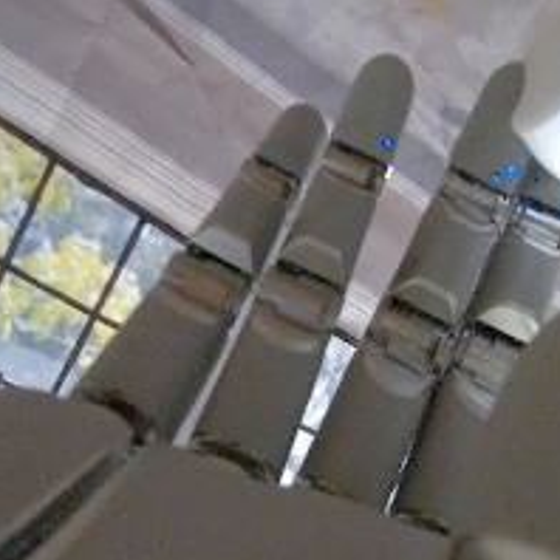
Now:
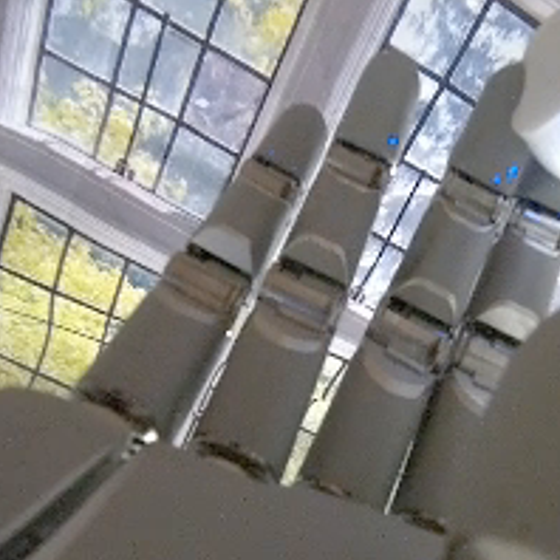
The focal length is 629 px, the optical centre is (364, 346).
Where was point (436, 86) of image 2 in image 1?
hidden
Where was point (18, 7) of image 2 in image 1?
out of view
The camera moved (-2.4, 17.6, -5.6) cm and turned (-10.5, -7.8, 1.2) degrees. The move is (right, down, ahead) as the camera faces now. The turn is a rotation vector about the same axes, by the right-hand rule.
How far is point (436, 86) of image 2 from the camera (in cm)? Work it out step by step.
In image 1: hidden, so can't triangulate
Depth by eye ~ 50.1 cm
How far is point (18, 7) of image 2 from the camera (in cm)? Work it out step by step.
In image 1: out of view, so can't triangulate
Depth by eye ~ 47.2 cm
